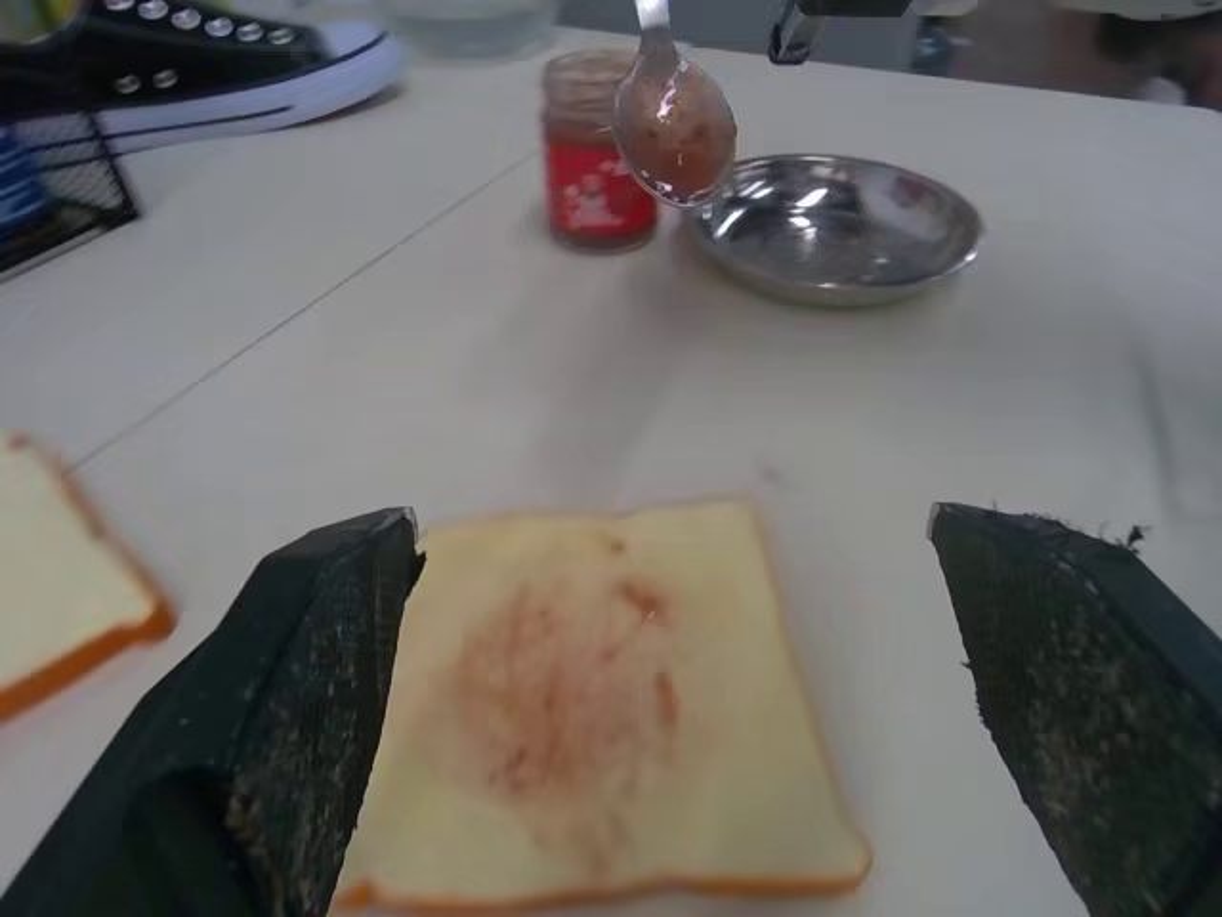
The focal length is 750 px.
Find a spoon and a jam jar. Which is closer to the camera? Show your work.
Spoon: pixel (673, 125), depth ≈ 25.5 cm
Jam jar: pixel (600, 211), depth ≈ 35.4 cm
Comparison: 25.5 < 35.4
Closer to the camera: spoon
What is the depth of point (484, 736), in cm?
17.6
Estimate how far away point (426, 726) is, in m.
0.18
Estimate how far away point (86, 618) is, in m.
0.20
